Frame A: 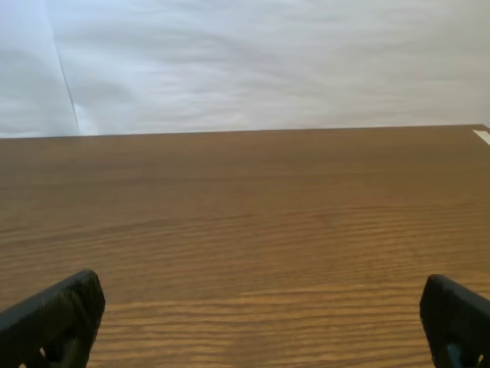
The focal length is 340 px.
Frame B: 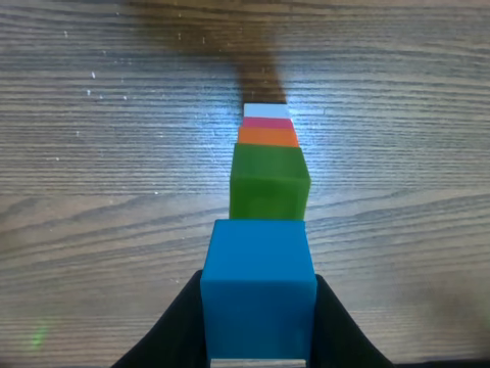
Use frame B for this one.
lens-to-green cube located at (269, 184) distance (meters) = 0.12
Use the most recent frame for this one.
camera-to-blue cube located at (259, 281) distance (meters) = 0.08
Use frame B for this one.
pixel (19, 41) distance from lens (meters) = 0.18
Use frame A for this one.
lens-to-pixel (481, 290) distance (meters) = 0.32
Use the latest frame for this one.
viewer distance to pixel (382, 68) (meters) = 0.19
